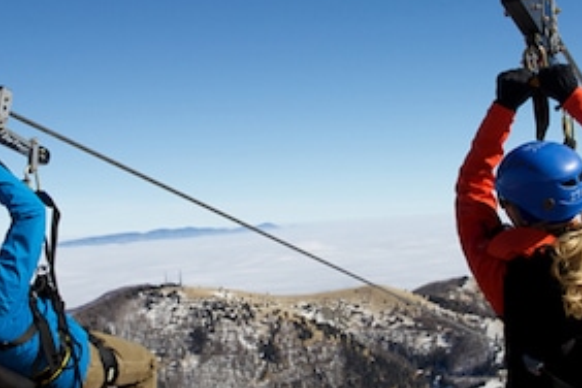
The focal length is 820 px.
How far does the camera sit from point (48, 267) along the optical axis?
15.2 ft

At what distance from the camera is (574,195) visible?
10.2 feet

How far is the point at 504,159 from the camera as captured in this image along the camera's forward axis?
3.24m

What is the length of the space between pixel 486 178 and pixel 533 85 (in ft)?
1.44

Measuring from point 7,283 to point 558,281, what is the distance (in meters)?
2.80

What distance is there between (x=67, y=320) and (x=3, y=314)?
1.56 ft

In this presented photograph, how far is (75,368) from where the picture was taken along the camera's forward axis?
4786mm

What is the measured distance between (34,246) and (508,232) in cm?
252

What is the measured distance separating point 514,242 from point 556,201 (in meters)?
0.22

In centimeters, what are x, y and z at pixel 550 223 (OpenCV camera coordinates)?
(99, 11, 316)

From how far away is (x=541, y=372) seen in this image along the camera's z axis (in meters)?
3.13

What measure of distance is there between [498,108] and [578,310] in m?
0.98

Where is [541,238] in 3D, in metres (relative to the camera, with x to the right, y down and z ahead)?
(0.94, 0.17, 3.09)

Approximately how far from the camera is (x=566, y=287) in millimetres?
2933

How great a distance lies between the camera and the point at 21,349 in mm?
4464

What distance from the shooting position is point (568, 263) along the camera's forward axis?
2956 millimetres

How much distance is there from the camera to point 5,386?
4.32 meters

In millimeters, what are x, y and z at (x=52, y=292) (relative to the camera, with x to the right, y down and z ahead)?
(-1337, 550, 4636)
